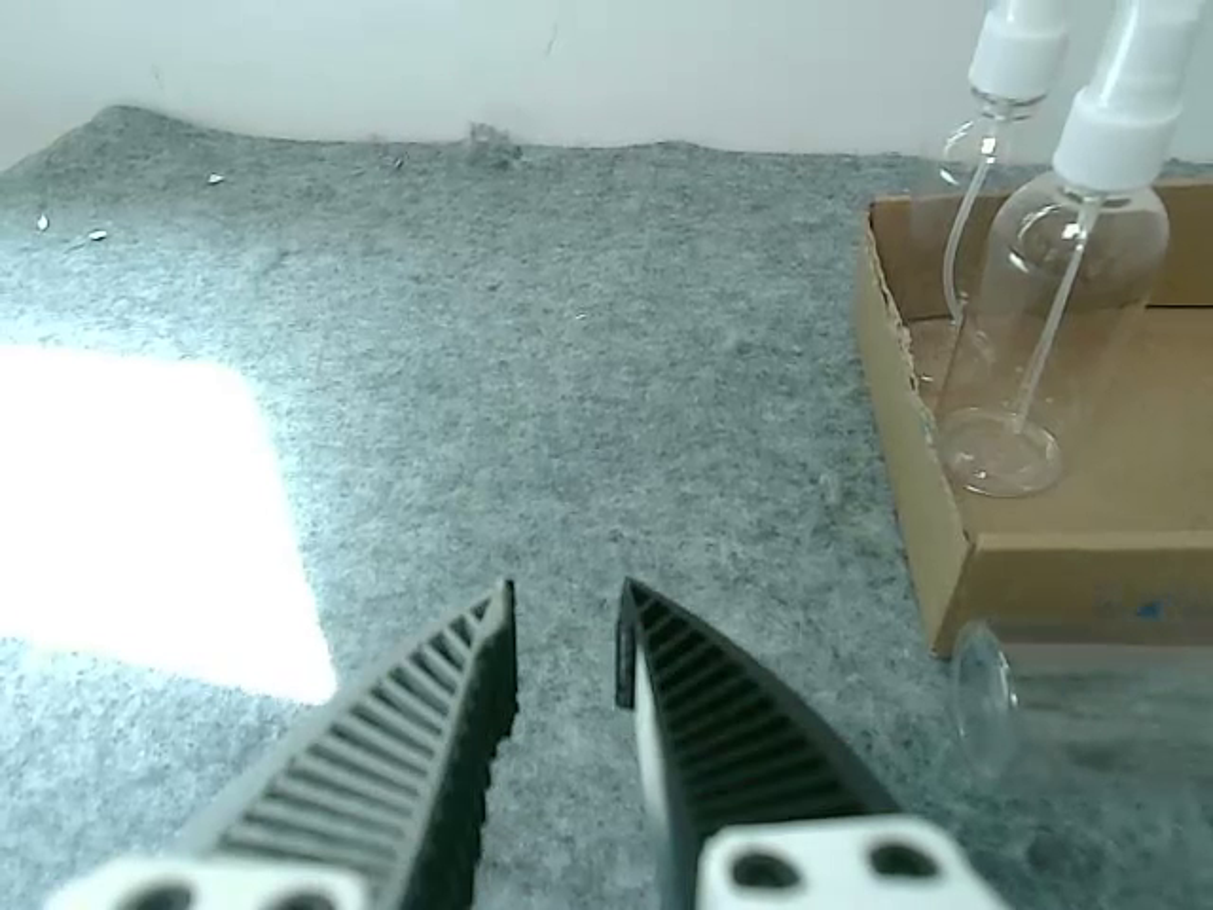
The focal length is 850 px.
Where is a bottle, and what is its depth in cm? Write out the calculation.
Position in the image: (1075, 247)
Edge pixels: (999, 211), (1156, 272)
Size in pixels = √((1156 − 999)² + (272 − 211)²) = 168 px
Real size ≈ 4.3 cm
Distance = focal length × real size ÷ size in pixels = 850 × 4.3 ÷ 168 = 21.8 cm
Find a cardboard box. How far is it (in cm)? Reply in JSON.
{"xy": [1102, 558], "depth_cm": 19.7}
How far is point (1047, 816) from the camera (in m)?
0.210
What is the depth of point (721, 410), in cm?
31.9
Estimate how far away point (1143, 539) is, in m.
0.195
